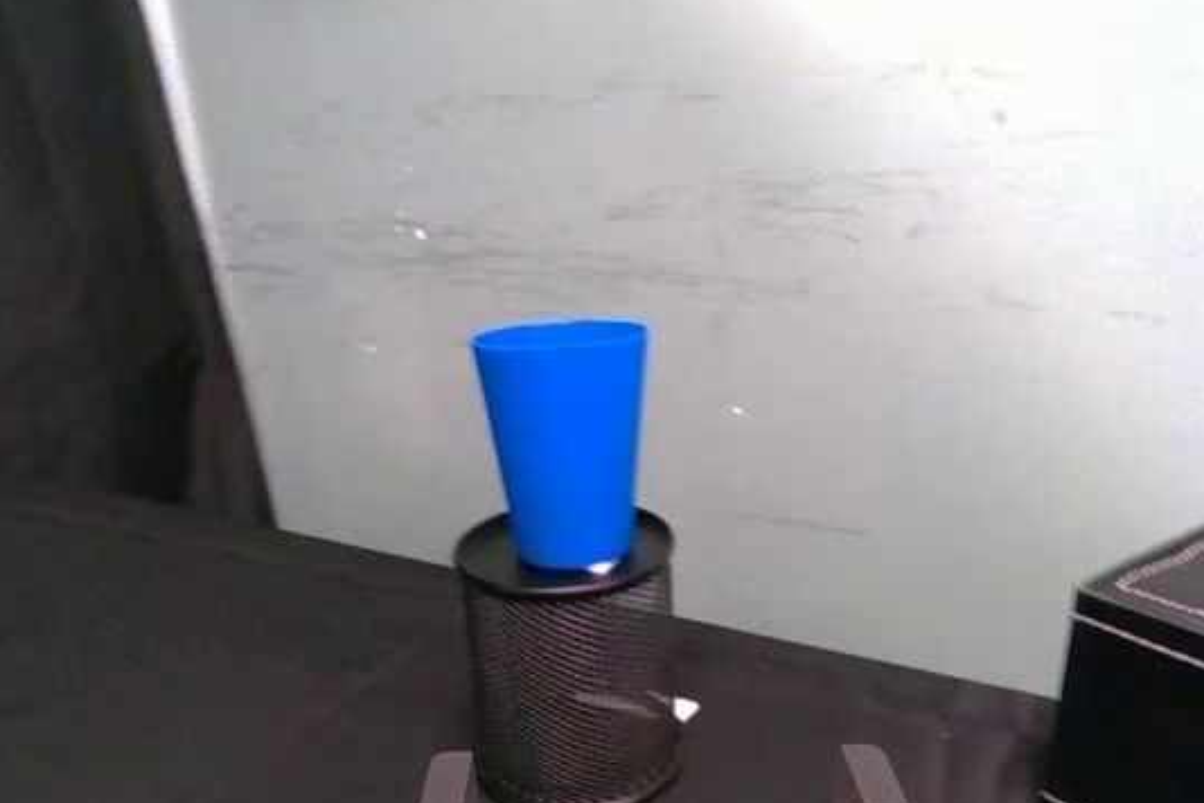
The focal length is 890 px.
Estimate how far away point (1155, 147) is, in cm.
52.2
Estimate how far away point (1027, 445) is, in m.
0.62
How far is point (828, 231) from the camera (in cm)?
64.1
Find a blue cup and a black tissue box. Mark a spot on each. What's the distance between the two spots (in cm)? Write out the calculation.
Blue cup: pixel (560, 380), depth ≈ 29.2 cm
Black tissue box: pixel (1182, 761), depth ≈ 27.3 cm
Offset across the image ≈ 22.8 cm
Depth offset = 29.2 − 27.3 = 1.9 cm
Total distance = √(offset across the image² + depth offset²) = √(22.8² + 1.9²) = 22.9 cm
